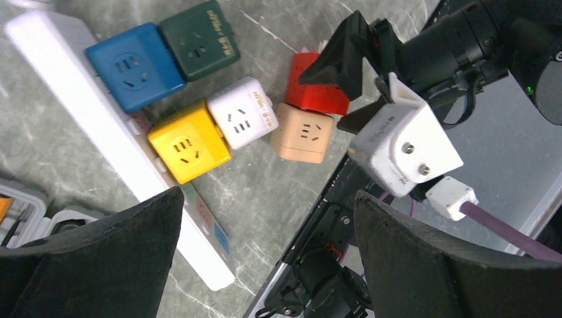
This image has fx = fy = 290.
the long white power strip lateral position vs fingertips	15.9 cm to the left
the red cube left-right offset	5.1 cm to the right
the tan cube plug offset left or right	2.6 cm to the right
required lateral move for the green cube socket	Left
